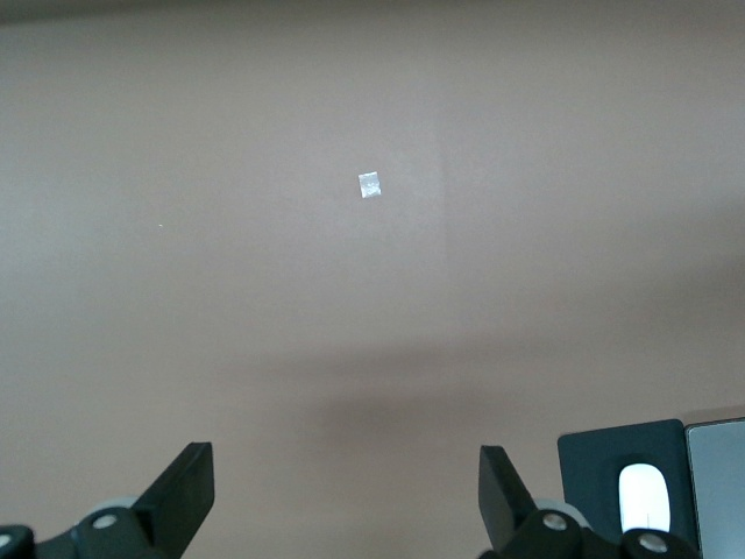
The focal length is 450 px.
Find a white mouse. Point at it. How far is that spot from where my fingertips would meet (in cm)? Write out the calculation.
Where the fingertips would meet: at (347, 455), depth ≈ 16.4 cm
White mouse: at (644, 502), depth ≈ 56.9 cm
Forward = object depth − fingertip depth = 56.9 − 16.4 = 40.5 cm
Right of the fingertips ≈ 35.2 cm
Down from the fingertips ≈ 21.5 cm
Straight-line distance = √(forward² + right² + down²) = √(40.5² + 35.2² + 21.5²) = 57.8 cm
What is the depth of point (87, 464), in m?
0.62
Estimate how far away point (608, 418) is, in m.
0.58
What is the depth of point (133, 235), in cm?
59.1
